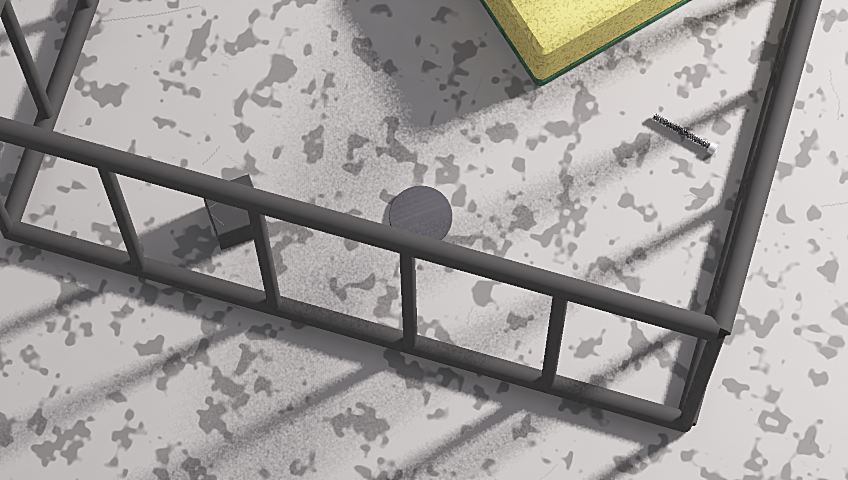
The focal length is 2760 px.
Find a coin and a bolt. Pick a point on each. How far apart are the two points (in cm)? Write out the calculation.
Coin: at (422, 212), depth: about 103.7 cm
Bolt: at (687, 134), depth: about 104.4 cm
Offset in the image plane: about 10.4 cm
Depth offset = 104.4 - 103.7 = 0.7 cm
Straight-line distance = sqrt(offset in the image plane^2 + depth offset^2) = sqrt(10.4^2 + 0.7^2) = 10.4 cm
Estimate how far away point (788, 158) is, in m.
1.045
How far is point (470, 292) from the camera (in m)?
1.030
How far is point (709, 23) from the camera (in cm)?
106.2
